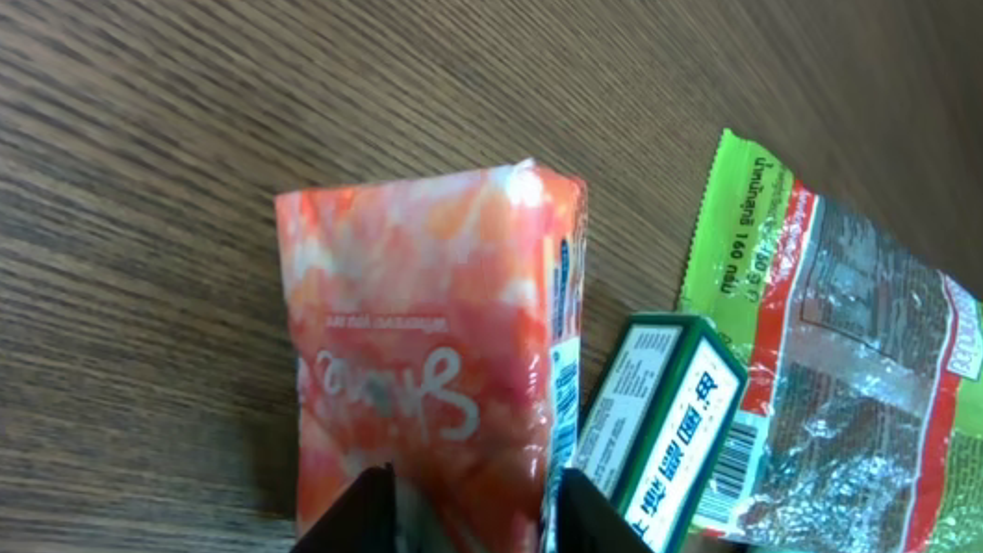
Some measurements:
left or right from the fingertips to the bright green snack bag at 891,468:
right
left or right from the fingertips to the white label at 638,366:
right
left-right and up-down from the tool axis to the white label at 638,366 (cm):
4.7 to the right; 2.4 down
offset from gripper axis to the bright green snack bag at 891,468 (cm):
14.2 to the right; 7.4 down
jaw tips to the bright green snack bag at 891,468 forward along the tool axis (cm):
8.7
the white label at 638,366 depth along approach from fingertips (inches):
2.9
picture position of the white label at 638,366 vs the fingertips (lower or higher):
higher
